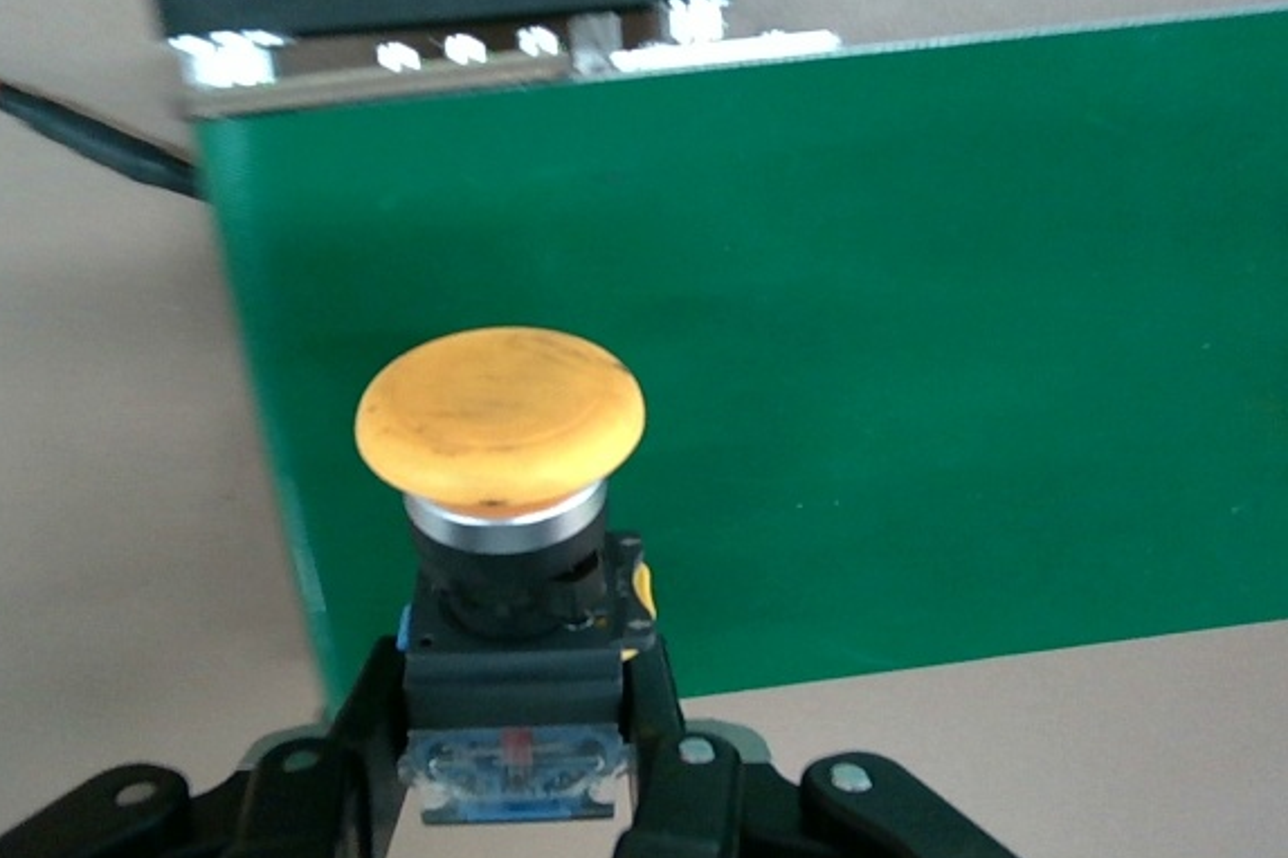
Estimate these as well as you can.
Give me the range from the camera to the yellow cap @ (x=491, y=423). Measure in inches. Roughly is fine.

Depth: 5 in.

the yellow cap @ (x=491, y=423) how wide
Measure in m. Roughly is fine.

I'd put it at 0.04 m.

